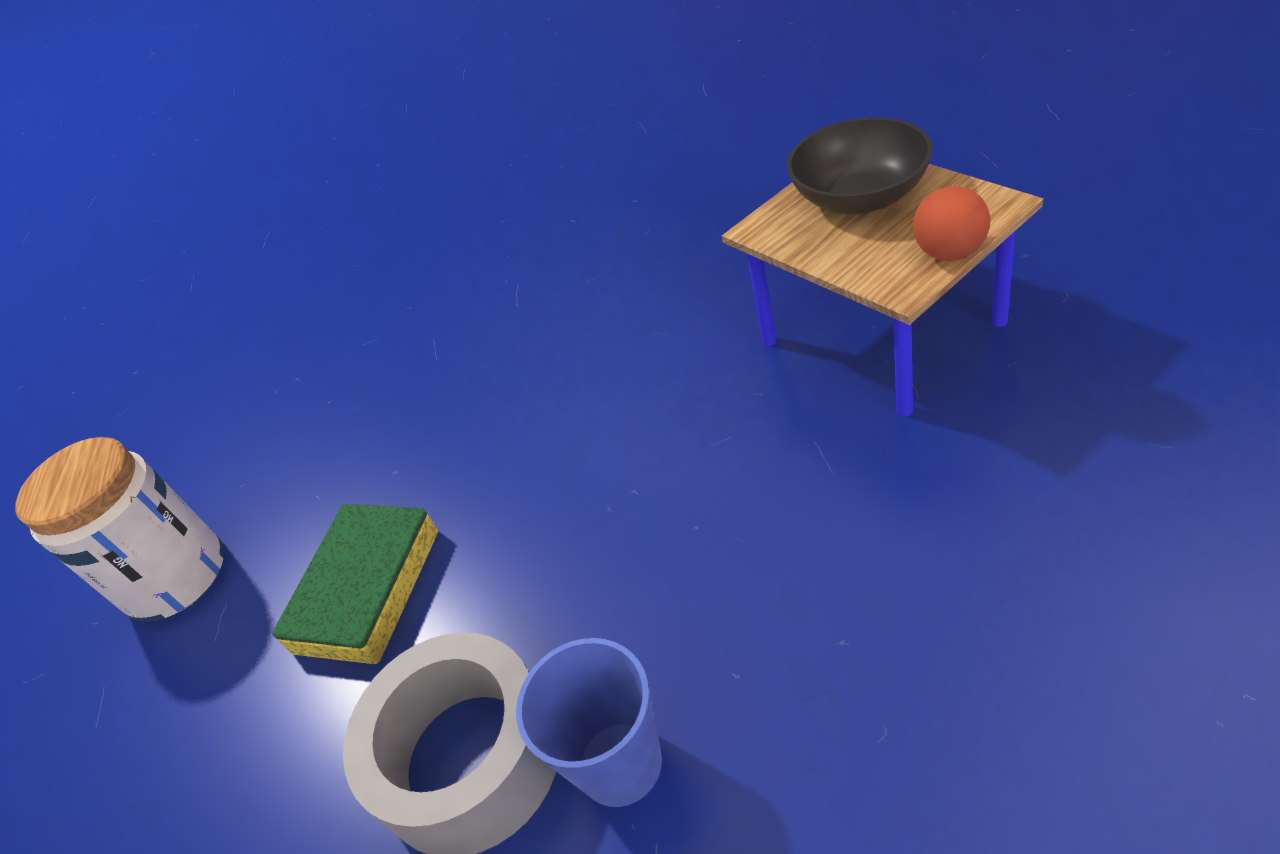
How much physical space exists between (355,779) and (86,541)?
0.847 ft

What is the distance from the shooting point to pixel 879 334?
683mm

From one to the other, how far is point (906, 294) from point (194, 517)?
52.2cm

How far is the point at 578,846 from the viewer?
474mm

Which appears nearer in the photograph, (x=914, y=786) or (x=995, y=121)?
(x=914, y=786)

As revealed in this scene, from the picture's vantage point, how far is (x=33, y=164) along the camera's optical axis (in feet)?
4.389

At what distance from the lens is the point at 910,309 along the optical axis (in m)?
0.541

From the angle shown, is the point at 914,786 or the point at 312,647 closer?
the point at 914,786

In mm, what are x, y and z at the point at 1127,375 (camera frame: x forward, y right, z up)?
(602, 328, 35)

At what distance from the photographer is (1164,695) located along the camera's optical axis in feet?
1.503

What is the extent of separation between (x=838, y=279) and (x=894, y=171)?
0.376 feet

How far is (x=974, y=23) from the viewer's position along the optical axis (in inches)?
38.31

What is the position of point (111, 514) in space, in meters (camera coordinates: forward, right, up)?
(0.584, -0.345, -0.057)

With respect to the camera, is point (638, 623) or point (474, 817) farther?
point (638, 623)

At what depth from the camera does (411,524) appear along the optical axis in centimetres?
62.3

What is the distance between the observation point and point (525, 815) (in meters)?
0.486

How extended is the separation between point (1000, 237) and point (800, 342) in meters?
0.174
